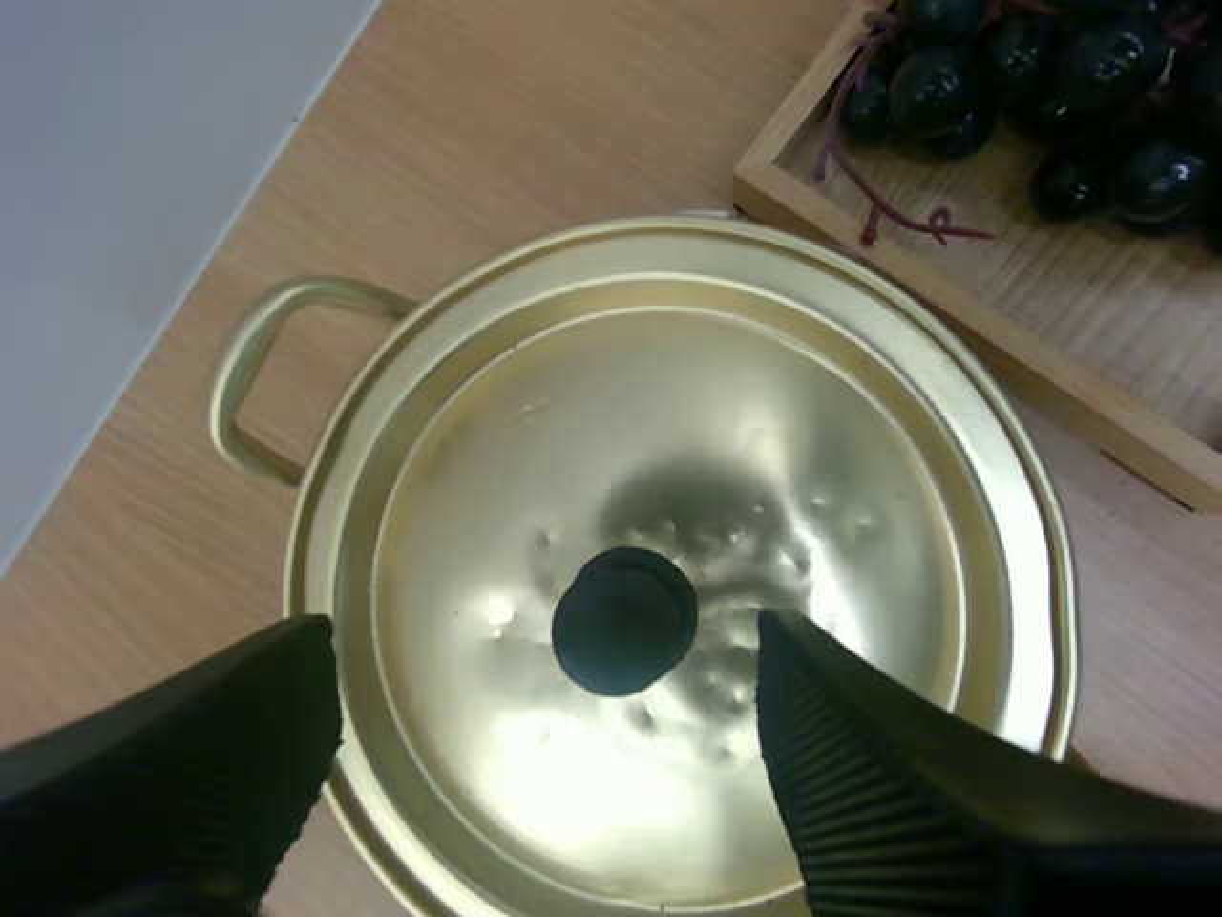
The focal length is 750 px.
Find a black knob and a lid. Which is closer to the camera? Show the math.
Black knob: pixel (625, 616), depth ~ 13.4 cm
Lid: pixel (701, 392), depth ~ 16.4 cm
Comparison: 13.4 < 16.4
Closer: black knob
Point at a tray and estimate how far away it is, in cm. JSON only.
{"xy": [1096, 319], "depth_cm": 20.5}
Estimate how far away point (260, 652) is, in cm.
9.4
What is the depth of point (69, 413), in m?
0.27
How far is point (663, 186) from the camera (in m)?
0.24
